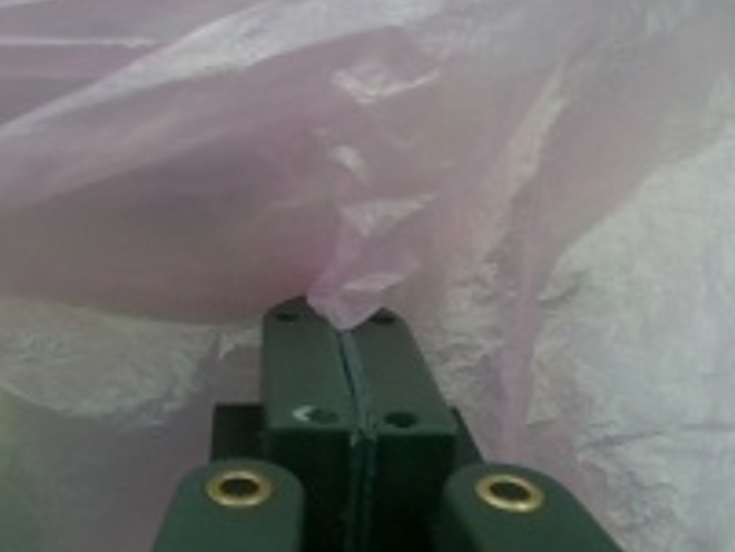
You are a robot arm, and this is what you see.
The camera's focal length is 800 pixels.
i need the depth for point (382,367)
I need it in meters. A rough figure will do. 0.10
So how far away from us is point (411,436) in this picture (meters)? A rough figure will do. 0.08
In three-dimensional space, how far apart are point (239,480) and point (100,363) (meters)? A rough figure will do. 0.08
